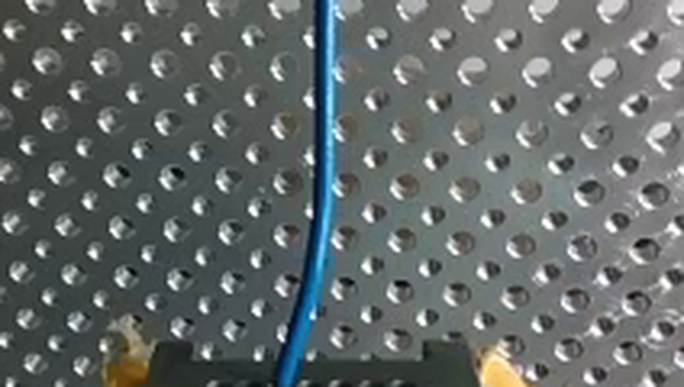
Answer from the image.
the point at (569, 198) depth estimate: 0.326 metres
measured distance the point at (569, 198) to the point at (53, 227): 0.181 metres
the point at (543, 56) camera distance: 0.309 metres
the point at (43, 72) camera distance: 0.325 metres
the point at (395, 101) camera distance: 0.318 metres
